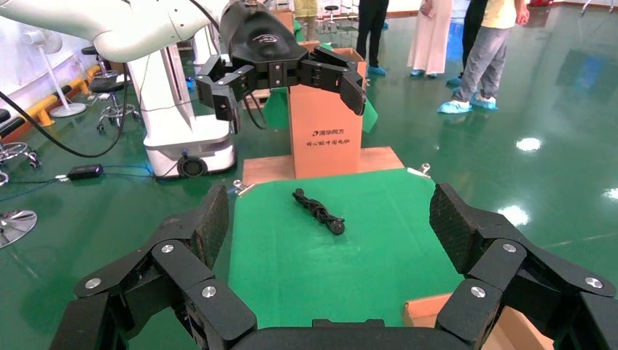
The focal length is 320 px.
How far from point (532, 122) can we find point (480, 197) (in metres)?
1.26

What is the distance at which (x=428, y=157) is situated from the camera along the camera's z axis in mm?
2237

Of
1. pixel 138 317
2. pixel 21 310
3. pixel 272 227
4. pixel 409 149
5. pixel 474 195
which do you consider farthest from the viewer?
pixel 409 149

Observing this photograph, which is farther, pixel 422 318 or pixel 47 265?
pixel 47 265

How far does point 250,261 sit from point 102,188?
1.86 meters

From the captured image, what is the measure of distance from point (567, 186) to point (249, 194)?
1985mm

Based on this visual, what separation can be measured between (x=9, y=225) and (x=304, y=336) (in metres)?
2.45

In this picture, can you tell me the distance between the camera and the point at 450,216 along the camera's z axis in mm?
130

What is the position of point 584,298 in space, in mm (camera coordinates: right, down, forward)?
(71, 31, 81)

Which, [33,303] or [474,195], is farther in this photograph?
[474,195]

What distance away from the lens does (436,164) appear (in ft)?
7.10

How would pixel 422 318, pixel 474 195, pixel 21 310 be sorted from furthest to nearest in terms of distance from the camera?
pixel 474 195 > pixel 21 310 > pixel 422 318

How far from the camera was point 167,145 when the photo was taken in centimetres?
188.8

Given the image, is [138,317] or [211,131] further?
[211,131]

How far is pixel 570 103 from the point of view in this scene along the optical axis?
113.47 inches

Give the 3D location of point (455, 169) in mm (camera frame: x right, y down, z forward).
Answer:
(959, -59, 2099)

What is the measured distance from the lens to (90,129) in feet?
9.36

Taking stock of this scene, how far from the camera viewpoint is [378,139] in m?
2.47

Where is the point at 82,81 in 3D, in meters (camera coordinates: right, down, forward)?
(-2.621, -1.114, 3.614)

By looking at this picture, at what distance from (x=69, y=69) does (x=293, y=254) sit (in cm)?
406.8

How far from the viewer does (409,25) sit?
536.0cm

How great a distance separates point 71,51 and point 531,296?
15.149ft

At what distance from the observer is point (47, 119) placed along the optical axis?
9.806 feet
